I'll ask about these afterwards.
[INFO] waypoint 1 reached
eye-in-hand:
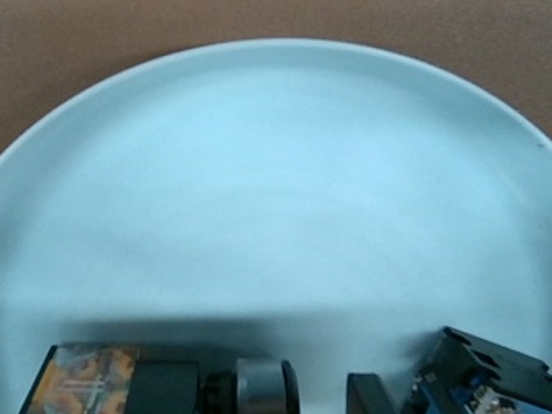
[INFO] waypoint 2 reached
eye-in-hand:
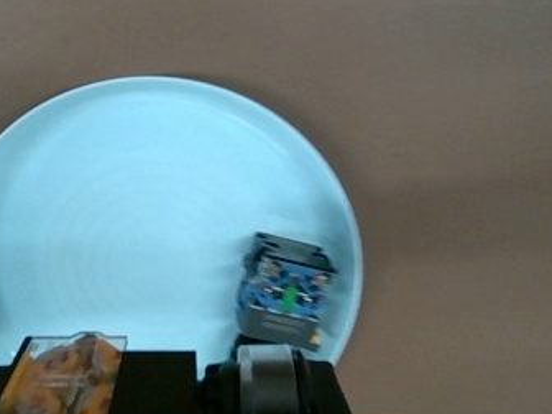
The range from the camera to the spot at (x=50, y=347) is 14.2 cm.
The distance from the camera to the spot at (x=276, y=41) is 27.1 cm.
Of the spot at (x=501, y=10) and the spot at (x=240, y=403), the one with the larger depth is the spot at (x=501, y=10).
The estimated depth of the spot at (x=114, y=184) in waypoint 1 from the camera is 16.1 cm.
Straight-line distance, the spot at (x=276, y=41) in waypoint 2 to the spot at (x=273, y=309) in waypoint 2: 11.5 cm.
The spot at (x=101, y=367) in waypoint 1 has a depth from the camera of 16.6 cm.
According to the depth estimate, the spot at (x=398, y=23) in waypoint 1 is 15.8 cm from the camera.
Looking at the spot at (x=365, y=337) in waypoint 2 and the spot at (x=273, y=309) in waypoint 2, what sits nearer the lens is the spot at (x=273, y=309) in waypoint 2.
